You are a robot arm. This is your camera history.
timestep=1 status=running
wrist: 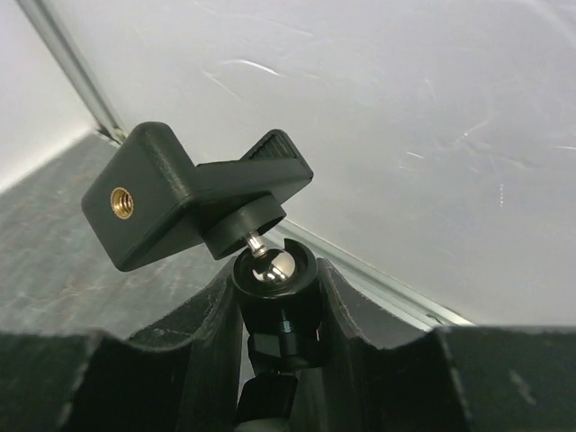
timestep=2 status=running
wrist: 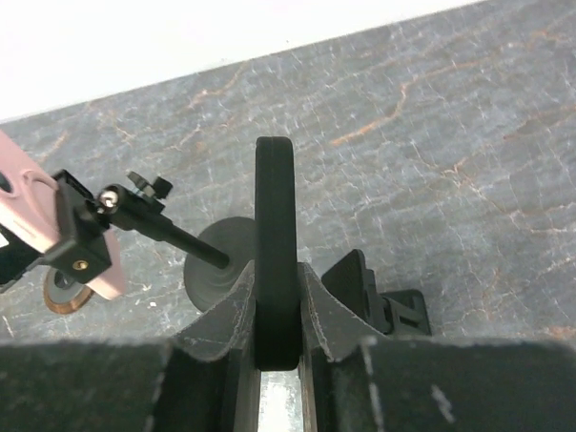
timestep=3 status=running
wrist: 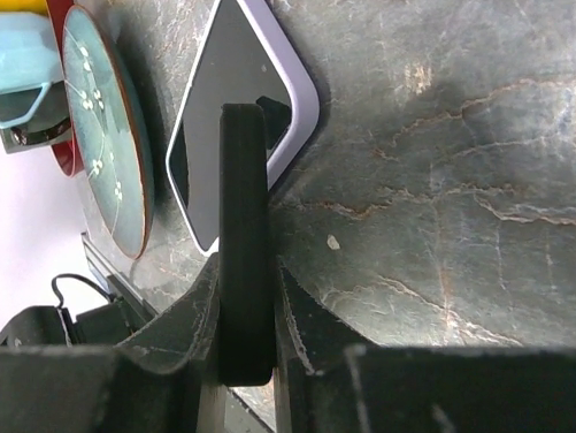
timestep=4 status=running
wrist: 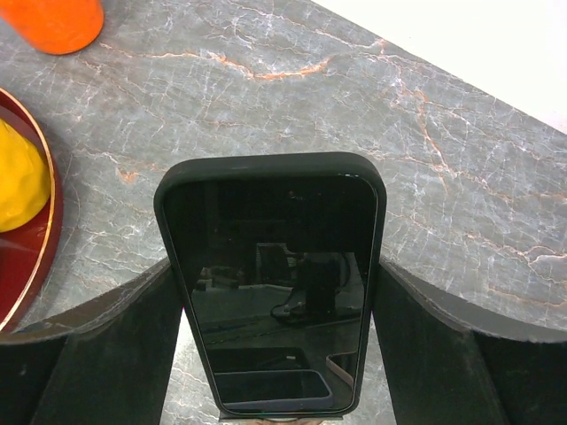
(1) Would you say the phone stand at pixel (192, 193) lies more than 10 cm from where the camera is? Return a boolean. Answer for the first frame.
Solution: False
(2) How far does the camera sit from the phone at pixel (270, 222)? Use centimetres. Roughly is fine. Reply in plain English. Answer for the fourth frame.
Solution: The camera is 11 cm from the phone at pixel (270, 222).
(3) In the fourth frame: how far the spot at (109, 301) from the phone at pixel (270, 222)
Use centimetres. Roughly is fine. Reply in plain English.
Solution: They're about 5 cm apart.
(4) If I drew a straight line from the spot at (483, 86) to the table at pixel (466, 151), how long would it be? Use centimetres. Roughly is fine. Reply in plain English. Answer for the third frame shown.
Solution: That's roughly 2 cm.
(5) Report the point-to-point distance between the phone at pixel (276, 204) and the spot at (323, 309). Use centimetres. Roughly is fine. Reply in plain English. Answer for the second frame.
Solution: roughly 4 cm
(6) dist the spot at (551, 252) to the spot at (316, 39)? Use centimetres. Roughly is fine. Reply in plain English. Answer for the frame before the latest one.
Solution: Around 10 cm.
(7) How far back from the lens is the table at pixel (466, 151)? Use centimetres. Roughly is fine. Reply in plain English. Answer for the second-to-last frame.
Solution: 13 cm or so.
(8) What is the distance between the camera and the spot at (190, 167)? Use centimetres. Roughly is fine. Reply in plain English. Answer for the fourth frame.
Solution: Approximately 11 cm.
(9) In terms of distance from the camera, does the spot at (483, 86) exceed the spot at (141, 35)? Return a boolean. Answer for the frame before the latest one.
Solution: False
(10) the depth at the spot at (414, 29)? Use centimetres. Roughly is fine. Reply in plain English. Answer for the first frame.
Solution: That's 18 cm.
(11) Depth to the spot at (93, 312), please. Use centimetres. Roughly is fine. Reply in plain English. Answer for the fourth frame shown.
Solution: Approximately 9 cm.
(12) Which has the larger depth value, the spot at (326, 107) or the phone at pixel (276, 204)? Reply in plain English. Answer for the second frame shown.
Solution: My answer is the spot at (326, 107).
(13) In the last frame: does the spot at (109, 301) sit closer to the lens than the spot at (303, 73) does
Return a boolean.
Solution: True
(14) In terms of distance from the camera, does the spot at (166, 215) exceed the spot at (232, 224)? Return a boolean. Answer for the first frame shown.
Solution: False
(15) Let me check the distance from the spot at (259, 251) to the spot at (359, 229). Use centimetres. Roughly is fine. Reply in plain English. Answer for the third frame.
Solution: Estimated: 7 cm.
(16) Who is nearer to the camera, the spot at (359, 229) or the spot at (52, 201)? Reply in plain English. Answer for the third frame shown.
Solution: The closer one is the spot at (359, 229).
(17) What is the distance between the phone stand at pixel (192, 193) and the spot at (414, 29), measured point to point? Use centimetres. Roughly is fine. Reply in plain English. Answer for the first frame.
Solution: About 17 cm apart.
